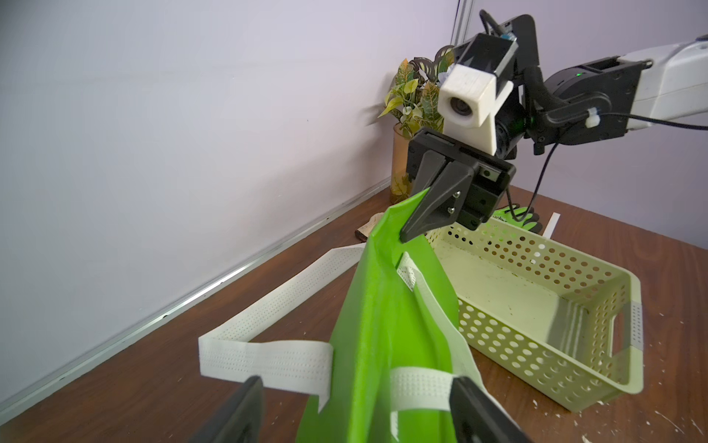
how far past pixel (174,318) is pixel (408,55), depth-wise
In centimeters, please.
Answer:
23.2 cm.
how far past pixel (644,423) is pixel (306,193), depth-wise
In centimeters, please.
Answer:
24.9 cm.
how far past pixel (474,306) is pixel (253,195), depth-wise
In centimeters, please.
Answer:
13.5 cm.
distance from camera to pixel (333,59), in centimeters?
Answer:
46.7 cm.
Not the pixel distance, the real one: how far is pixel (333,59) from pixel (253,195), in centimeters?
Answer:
28.3 cm.
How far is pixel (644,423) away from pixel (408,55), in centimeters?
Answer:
74.3 cm.
